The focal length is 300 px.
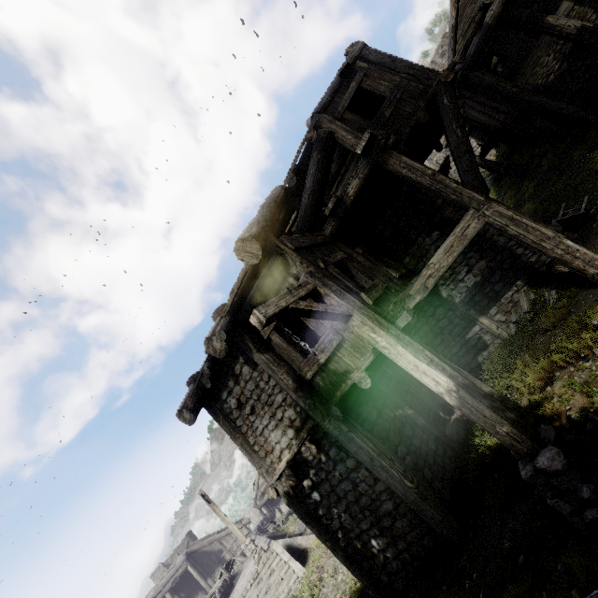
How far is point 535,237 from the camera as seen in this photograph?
5859 mm

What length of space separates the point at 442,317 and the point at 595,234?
3.95 metres

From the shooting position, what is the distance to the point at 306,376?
633 centimetres

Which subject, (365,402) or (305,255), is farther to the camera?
(365,402)

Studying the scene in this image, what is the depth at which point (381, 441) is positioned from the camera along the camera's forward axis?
6.11 metres

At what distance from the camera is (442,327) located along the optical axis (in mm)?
9289

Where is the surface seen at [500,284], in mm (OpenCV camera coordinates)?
(5572, -401, 8273)

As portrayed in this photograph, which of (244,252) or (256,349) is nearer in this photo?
(244,252)

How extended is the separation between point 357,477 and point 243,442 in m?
3.02

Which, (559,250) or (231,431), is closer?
(559,250)

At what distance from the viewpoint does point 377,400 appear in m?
7.17

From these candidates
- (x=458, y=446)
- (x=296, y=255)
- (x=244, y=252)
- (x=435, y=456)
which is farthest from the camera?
(x=458, y=446)

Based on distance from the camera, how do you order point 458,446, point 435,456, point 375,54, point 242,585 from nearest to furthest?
point 435,456, point 458,446, point 375,54, point 242,585

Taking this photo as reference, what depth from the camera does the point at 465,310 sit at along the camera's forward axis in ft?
28.8

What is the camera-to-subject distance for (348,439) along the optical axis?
592 cm

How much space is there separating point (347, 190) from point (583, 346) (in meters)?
5.57

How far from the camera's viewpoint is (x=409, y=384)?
8.54 metres

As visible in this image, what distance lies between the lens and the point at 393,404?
7.32 meters

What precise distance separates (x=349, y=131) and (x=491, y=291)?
5801mm

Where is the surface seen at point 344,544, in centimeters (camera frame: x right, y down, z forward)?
(101, 548, 668)

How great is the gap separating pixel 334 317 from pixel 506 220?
4.57 meters

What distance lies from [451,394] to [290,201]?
28.1ft

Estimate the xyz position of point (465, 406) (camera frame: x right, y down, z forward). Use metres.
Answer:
(2.09, 1.35, 3.75)
